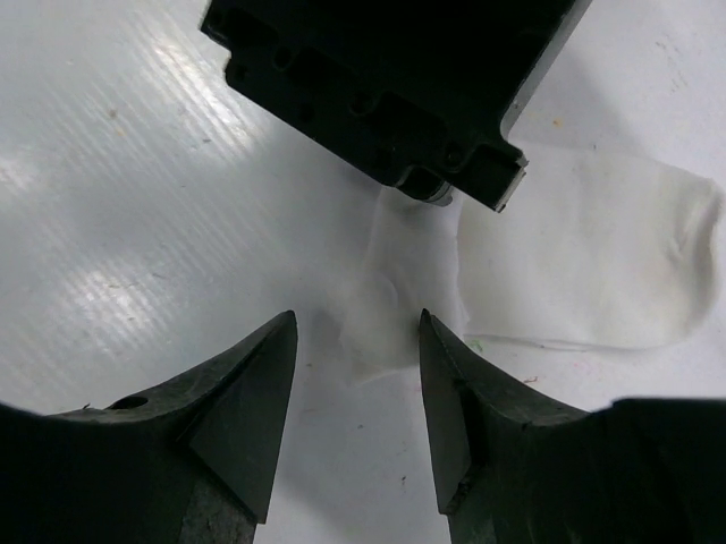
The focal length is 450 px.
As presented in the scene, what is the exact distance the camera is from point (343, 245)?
18.2cm

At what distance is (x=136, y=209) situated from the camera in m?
0.166

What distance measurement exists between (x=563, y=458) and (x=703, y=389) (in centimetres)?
23.2

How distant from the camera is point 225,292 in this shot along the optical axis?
17.2cm

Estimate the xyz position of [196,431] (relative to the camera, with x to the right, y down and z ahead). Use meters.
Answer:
(-0.027, 0.025, 0.068)

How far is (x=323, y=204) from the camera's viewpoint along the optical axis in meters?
0.181

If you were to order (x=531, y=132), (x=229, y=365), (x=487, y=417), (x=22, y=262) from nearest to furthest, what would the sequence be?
(x=487, y=417) → (x=229, y=365) → (x=22, y=262) → (x=531, y=132)

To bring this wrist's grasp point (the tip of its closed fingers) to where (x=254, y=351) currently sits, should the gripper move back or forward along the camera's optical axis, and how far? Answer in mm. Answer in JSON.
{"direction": "back", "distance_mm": 44}

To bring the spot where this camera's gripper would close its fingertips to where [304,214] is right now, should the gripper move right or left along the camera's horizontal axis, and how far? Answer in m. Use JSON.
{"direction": "left", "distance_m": 0.022}

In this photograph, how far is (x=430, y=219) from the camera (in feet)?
0.553

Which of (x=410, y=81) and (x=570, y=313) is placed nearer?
(x=410, y=81)

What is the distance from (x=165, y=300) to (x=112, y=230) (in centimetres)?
3.2

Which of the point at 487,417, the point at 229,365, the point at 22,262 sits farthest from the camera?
the point at 22,262

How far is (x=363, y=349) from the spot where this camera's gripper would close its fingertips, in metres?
0.035

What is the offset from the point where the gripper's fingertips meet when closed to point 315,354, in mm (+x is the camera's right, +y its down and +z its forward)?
(-17, 15, 29)

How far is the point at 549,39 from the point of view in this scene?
6.9 cm

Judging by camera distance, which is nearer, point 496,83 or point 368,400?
point 496,83

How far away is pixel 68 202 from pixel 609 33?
248 millimetres

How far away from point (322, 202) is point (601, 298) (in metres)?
0.137

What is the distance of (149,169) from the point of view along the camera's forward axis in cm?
16.7

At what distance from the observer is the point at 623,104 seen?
0.213m

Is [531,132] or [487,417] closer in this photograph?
[487,417]

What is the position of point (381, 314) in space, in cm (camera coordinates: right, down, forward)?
(0.4, 1.8, 17.5)

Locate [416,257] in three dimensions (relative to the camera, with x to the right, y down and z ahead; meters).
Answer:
(0.017, -0.004, 0.166)

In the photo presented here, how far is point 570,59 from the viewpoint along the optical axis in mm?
207

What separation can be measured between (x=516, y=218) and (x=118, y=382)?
6.87 inches

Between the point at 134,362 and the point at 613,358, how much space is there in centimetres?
20.7
